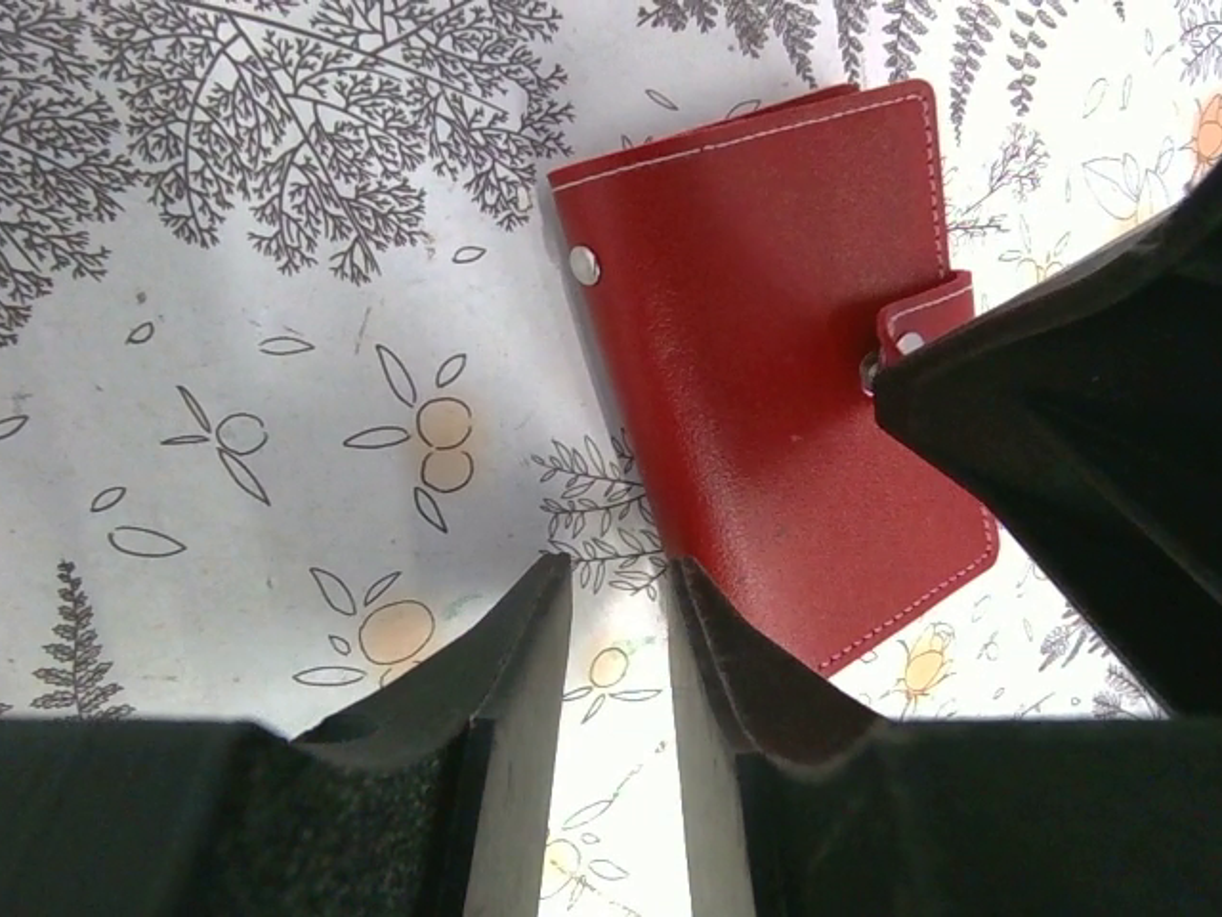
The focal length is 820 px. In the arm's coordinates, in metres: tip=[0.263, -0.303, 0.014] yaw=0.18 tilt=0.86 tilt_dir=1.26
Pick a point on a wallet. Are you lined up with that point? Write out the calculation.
Wallet: at (755, 228)
Going straight down, the gripper lands at: (598, 559)
Offset right in the image ≈ 0.020 m
Offset up in the image ≈ 0.060 m
Image right, in the arm's axes = (cos(yaw), sin(yaw)) = (cos(0.18), sin(0.18)) = (0.984, 0.179)
Image up, in the arm's axes = (-sin(yaw), cos(yaw)) = (-0.179, 0.984)
Move = offset right × image right + offset up × image up = 0.020 × (0.984, 0.179) + 0.060 × (-0.179, 0.984) = (0.009, 0.063) m
Goal = tip + move = (0.263, -0.303) + (0.009, 0.063) = (0.272, -0.240) m
Length of the move = √(0.009² + 0.063²) = 0.064 m
Lined up (within 0.02 m)? 0.064 ≥ 0.02, so no
